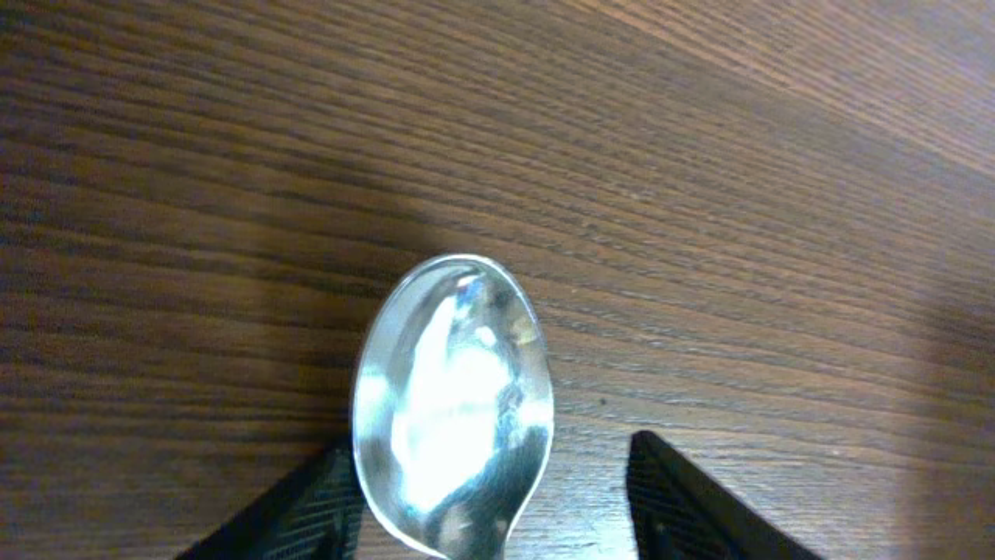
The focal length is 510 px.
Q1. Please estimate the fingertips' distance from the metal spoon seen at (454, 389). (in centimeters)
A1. approx. 1.6 centimeters

